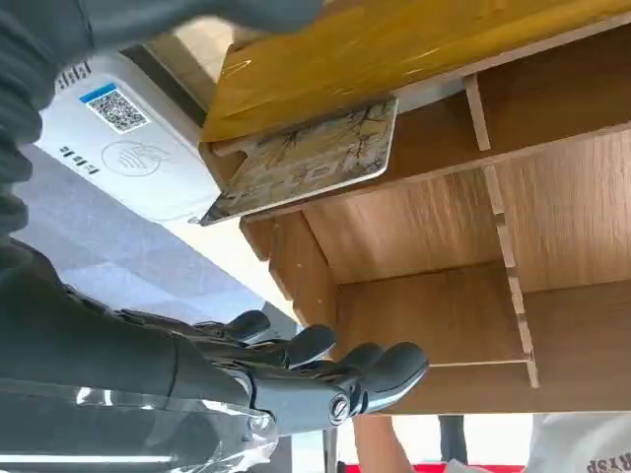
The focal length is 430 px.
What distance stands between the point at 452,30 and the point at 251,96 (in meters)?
0.078

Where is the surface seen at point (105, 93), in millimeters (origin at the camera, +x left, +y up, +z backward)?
(97, 67, -197)

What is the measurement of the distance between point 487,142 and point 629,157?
8.2 centimetres

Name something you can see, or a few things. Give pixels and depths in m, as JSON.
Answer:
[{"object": "sensor", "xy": [128, 138], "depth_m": 0.221}]

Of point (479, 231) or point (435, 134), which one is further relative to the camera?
point (479, 231)

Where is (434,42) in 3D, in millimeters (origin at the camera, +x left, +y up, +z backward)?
(-37, 61, -134)

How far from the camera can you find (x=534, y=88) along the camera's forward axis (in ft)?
0.480

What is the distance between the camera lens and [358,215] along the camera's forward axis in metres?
0.226

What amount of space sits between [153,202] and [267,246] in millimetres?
112

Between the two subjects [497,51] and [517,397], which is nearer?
[497,51]

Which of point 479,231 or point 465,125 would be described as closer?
point 465,125

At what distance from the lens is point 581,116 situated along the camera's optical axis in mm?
133

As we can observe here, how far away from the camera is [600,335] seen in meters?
0.209

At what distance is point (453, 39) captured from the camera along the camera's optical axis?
0.131 meters

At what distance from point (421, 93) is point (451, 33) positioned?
1.23 inches

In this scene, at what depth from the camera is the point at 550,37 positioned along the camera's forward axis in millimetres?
116

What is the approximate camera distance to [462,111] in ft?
0.514

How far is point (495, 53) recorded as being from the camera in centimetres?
12.3
